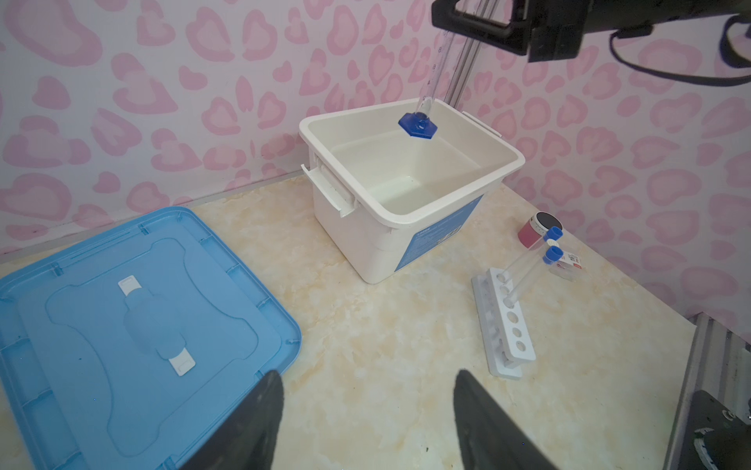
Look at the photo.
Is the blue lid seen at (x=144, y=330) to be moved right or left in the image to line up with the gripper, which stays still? Right
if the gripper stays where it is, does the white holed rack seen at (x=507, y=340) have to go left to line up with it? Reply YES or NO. YES
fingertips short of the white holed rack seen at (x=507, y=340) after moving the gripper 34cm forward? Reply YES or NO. NO
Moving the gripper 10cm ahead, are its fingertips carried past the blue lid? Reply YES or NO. NO
